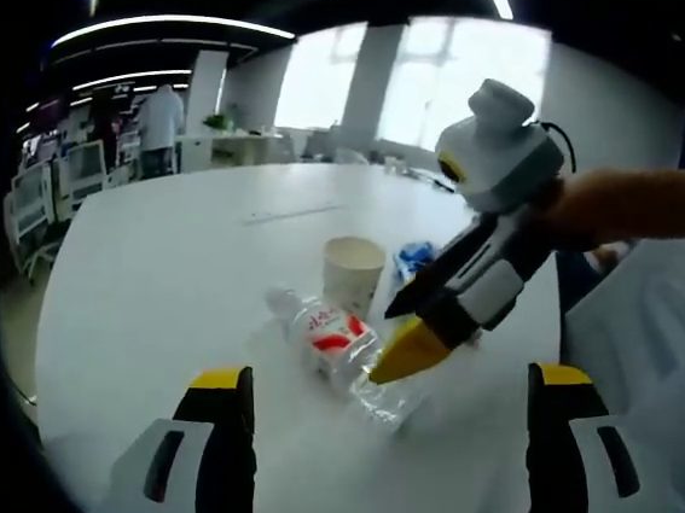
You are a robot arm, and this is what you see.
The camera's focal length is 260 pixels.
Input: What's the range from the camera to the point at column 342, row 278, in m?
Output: 0.24 m
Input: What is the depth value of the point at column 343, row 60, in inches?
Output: 115 in
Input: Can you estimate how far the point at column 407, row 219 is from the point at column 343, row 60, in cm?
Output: 354 cm
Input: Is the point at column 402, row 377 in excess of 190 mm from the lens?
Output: nope
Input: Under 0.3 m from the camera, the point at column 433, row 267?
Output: yep
